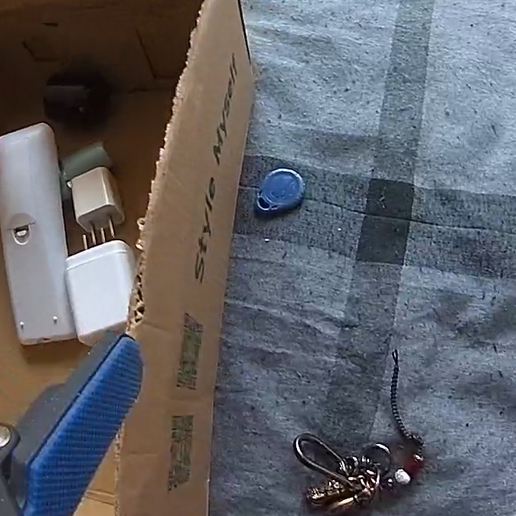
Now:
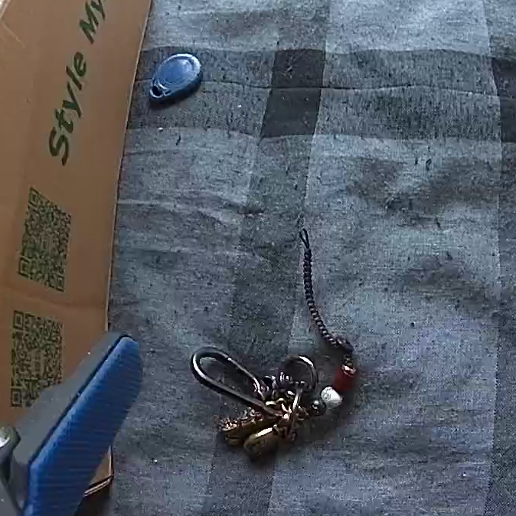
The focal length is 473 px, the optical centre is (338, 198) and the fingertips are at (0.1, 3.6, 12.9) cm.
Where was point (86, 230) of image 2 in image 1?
[208, 333]
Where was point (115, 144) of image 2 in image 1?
[225, 249]
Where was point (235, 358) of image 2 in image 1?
[325, 442]
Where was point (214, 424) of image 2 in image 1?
[301, 491]
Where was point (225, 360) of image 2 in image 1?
[317, 443]
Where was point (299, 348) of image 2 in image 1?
[379, 437]
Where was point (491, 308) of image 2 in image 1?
out of view
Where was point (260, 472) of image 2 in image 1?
out of view
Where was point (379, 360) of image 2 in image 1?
[440, 450]
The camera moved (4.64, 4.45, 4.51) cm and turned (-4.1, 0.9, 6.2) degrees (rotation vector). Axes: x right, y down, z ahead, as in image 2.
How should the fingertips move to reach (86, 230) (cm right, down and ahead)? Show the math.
Match in image 1: (208, 333)
Lens distortion: too large to triangulate
Estimated depth ~ 18.1 cm
Right of the camera ~ -10.8 cm
Down from the camera ~ 1.4 cm
From the fingertips = (right, down, depth) - fingertips = (-10.8, 1.4, 18.1) - (0.1, 3.6, 12.9) = (-10.9, -2.2, 5.2) cm
Between the fingers? no
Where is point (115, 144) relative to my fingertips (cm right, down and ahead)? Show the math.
Match in image 1: (225, 249)
Lens distortion: too large to triangulate
Estimated depth ~ 21.5 cm
Right of the camera ~ -11.1 cm
Down from the camera ~ -2.7 cm
From the fingertips = (right, down, depth) - fingertips = (-11.1, -2.7, 21.5) - (0.1, 3.6, 12.9) = (-11.2, -6.3, 8.6) cm
Between the fingers? no
